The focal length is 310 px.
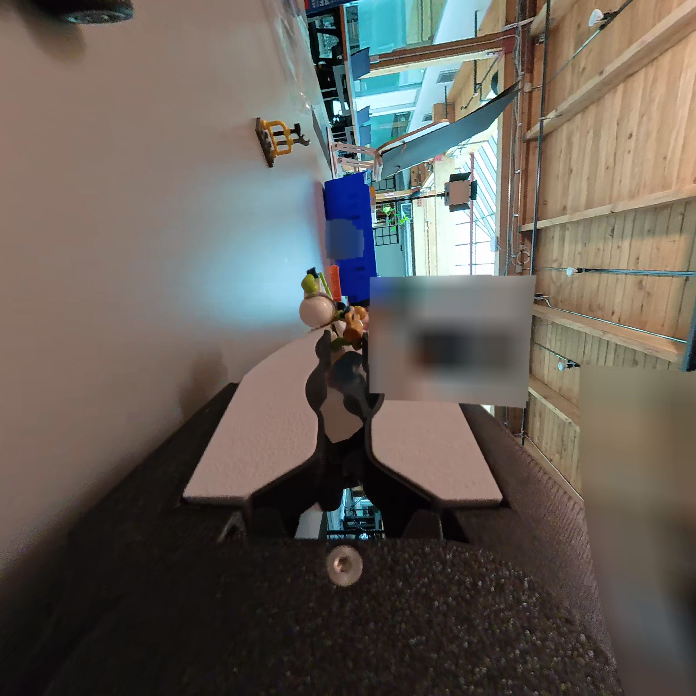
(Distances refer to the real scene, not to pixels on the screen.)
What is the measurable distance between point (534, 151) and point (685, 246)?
2.89 m

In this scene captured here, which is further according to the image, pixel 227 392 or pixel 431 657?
pixel 227 392

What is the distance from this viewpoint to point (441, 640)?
41 mm

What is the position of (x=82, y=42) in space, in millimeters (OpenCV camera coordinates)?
(-81, -93, 96)

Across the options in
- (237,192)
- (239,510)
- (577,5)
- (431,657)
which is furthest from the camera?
(577,5)

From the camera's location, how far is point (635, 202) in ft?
8.96

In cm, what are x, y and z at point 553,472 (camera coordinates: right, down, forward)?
(320.2, 193.8, 473.5)

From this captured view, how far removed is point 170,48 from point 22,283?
0.14 metres

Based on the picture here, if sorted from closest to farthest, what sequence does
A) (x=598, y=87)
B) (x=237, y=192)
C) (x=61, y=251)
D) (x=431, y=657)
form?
(x=431, y=657), (x=61, y=251), (x=237, y=192), (x=598, y=87)

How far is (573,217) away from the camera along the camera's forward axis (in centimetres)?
359.3

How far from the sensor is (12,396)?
0.223ft

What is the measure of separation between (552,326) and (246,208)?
5.43 m

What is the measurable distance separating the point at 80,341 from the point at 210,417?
0.04m

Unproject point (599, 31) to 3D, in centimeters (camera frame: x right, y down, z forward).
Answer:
(270.3, -339.5, 336.4)

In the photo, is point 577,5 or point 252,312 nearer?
point 252,312

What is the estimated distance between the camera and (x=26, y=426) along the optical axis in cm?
7.0

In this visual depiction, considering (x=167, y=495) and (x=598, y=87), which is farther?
(x=598, y=87)

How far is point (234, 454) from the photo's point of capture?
0.232ft

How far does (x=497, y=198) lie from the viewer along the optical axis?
4.90 meters

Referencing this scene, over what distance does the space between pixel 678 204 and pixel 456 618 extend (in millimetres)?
4016

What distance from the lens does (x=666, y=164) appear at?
273.4 cm

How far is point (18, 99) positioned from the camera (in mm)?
76

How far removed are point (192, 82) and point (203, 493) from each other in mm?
196
